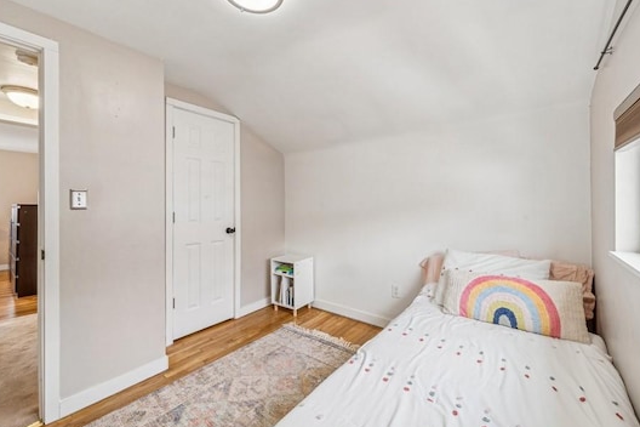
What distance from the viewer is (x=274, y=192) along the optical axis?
3391mm

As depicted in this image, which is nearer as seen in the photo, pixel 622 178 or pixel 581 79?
pixel 622 178

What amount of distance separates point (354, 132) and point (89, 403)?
2.77 metres

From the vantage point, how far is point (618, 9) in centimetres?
121

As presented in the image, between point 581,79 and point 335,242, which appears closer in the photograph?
point 581,79

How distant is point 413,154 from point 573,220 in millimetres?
1231

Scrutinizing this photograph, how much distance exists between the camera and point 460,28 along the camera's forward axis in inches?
60.4

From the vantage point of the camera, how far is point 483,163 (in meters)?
2.20

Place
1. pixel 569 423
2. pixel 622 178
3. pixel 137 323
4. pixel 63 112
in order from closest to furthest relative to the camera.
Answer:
pixel 569 423 < pixel 622 178 < pixel 63 112 < pixel 137 323

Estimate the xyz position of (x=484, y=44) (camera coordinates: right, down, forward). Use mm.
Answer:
(941, -965, 1610)

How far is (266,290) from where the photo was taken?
3.30 metres

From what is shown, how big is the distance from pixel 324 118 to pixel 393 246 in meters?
1.37

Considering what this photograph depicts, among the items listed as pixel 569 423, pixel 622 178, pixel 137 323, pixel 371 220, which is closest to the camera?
pixel 569 423

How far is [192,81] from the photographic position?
2.40m

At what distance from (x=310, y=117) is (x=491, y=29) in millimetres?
1516

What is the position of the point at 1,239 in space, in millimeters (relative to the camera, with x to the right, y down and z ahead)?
(-5660, 470, 5087)

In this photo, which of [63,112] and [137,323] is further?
[137,323]

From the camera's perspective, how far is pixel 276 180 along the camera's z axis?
11.2 feet

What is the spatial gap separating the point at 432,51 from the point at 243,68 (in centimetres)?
135

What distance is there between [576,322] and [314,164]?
2521mm

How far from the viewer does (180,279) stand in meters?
2.51

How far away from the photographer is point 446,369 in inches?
46.6

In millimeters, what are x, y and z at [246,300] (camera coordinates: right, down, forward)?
(-796, 949, 3069)
